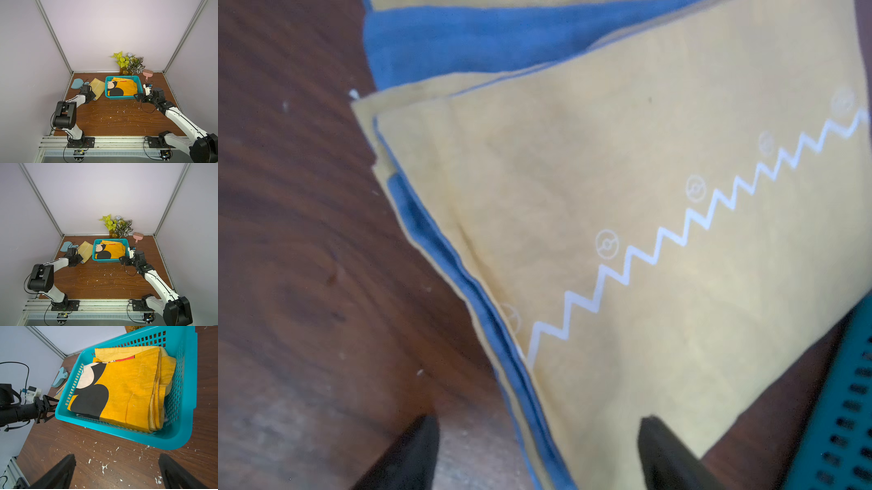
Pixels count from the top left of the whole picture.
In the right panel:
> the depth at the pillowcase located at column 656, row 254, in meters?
I'd say 0.118 meters.
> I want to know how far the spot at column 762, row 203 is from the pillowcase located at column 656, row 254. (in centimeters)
approx 7.1 centimeters
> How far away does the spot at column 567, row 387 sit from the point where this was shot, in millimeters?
102 millimeters, roughly.
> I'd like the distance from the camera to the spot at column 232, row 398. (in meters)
Roughly 0.075 meters from the viewpoint.
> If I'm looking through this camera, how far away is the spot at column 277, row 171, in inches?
It's 3.1 inches away.
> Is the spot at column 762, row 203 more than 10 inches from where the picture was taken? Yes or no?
No.
